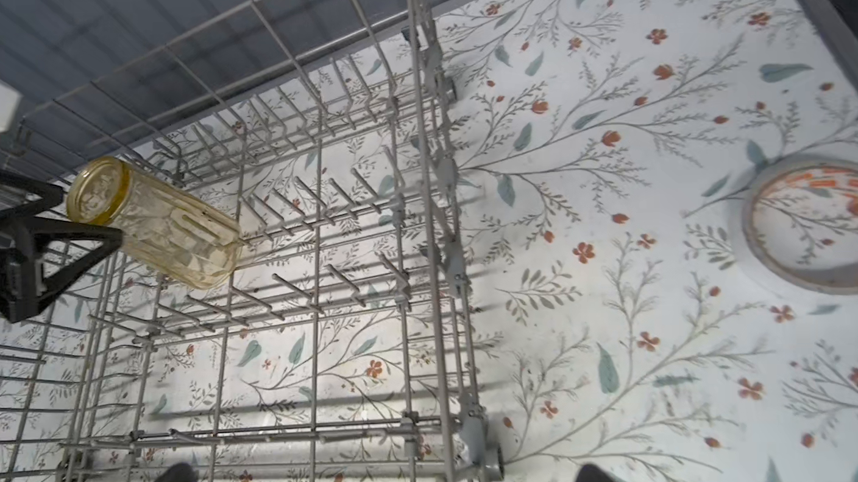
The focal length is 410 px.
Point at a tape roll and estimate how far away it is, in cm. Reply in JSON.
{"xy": [830, 232], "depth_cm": 28.5}
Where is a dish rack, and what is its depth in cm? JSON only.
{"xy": [347, 463], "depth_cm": 36.8}
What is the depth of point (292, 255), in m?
0.426
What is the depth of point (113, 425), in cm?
48.9
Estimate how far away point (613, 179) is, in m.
0.357
